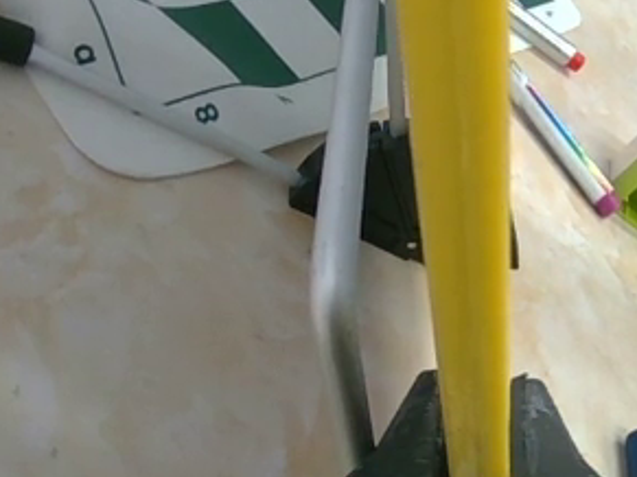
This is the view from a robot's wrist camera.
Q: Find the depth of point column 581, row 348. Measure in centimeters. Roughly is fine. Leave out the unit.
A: 32
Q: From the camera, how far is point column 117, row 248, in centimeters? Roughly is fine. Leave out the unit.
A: 24
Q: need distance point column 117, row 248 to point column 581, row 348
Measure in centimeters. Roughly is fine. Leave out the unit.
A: 16
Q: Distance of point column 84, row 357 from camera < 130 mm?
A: No
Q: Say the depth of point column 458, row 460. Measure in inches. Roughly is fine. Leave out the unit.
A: 4
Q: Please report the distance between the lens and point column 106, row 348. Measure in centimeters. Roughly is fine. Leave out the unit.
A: 22
